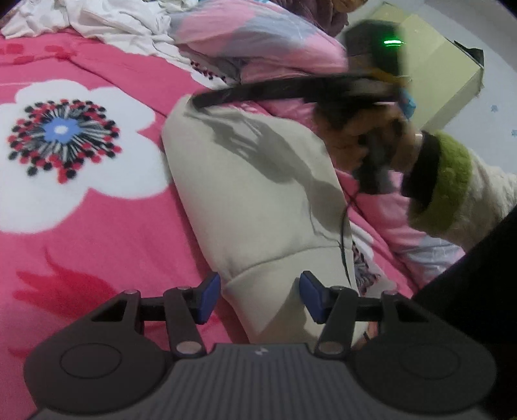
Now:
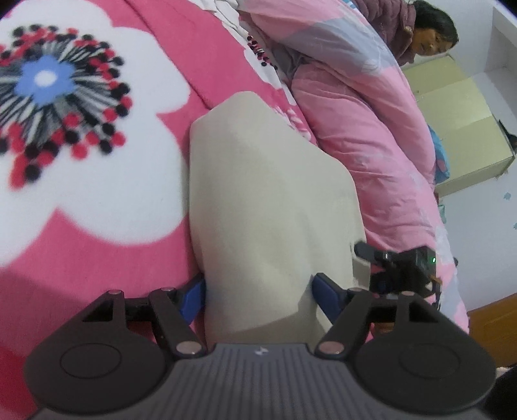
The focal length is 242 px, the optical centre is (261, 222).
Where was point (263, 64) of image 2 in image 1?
[210, 78]
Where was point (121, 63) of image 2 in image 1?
[103, 110]
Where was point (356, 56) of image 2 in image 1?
[279, 40]
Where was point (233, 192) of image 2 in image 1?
[190, 150]
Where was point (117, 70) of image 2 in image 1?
[102, 114]
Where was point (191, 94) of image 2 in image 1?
[156, 114]
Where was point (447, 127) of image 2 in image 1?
[410, 69]
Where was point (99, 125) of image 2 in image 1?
[103, 145]
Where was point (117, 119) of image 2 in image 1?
[112, 139]
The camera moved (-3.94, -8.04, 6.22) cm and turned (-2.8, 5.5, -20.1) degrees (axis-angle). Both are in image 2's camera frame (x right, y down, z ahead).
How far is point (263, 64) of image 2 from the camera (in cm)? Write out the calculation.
Same point in image 1: (210, 78)
Lens distortion: too large to triangulate
Depth ≈ 38.5 cm
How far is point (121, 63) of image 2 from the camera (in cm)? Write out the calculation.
Same point in image 1: (103, 110)
Lens distortion: too large to triangulate
Depth ≈ 13.2 cm
